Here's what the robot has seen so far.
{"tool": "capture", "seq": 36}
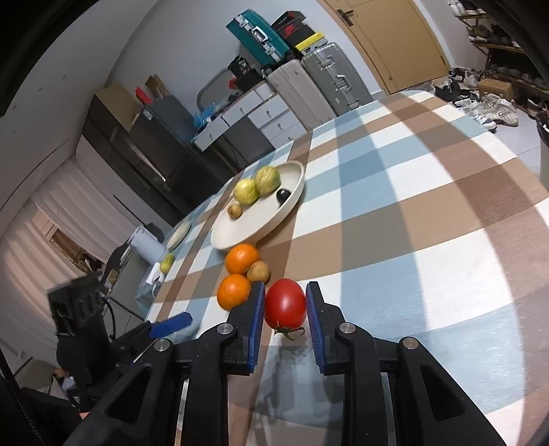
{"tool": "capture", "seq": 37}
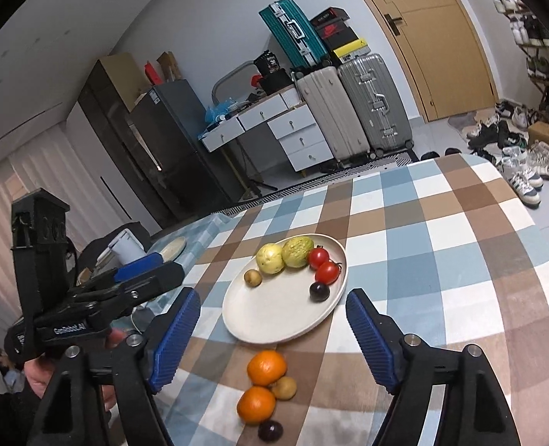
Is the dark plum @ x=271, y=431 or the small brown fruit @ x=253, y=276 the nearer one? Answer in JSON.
{"answer": "dark plum"}

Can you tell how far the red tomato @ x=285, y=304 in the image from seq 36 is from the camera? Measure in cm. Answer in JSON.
{"answer_cm": 11.5}

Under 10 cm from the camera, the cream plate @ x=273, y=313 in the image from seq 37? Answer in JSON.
{"answer": false}

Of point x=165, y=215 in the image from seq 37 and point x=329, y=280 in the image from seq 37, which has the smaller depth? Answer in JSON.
{"answer": "point x=329, y=280 in the image from seq 37"}

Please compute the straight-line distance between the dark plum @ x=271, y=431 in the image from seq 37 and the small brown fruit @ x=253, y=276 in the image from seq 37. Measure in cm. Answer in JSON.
{"answer_cm": 24.3}

